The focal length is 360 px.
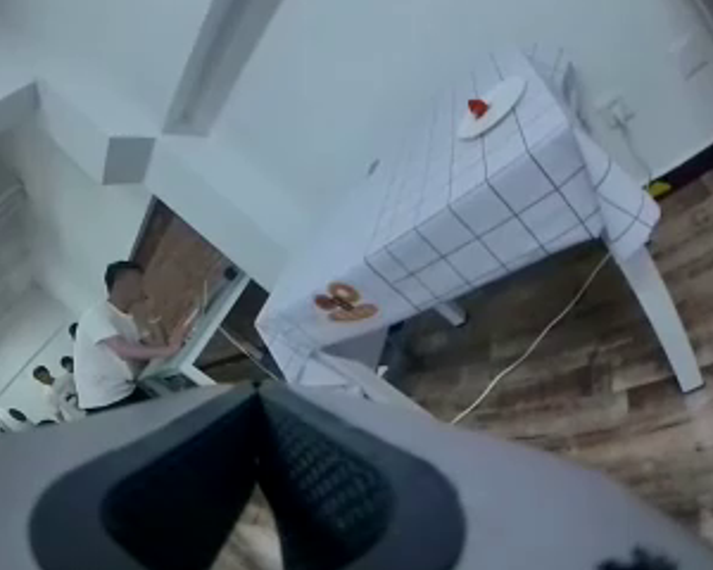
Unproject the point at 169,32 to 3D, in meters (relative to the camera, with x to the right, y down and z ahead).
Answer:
(-0.591, -0.832, 0.882)

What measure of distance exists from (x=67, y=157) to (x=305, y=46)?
6.591 feet

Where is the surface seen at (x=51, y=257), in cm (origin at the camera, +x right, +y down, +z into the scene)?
(-357.2, -15.6, 330.2)

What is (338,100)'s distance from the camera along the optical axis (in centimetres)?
109.1

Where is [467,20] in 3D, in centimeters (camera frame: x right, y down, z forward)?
(33.4, -67.6, 80.7)

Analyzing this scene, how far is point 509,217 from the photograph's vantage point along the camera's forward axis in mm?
505

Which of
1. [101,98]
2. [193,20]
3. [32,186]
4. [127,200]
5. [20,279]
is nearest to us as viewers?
[193,20]

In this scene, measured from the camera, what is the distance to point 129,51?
3.186 ft

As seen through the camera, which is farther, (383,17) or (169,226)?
(169,226)

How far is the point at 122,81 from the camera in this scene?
3.572 ft

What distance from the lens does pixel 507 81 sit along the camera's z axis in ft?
1.977

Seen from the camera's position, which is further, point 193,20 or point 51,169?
point 51,169

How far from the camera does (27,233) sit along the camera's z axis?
10.359 ft

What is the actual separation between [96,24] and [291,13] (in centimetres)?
82.5

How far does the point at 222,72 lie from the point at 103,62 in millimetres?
557

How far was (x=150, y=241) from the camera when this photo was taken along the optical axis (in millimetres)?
2217

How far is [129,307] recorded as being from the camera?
1.776 m

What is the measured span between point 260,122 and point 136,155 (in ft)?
1.975

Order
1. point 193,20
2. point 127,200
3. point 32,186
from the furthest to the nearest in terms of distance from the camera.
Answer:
point 32,186, point 127,200, point 193,20

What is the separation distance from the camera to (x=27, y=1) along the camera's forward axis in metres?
0.841

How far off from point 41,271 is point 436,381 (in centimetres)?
530.7

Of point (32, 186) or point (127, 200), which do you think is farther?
point (32, 186)

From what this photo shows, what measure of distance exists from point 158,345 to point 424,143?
5.442ft
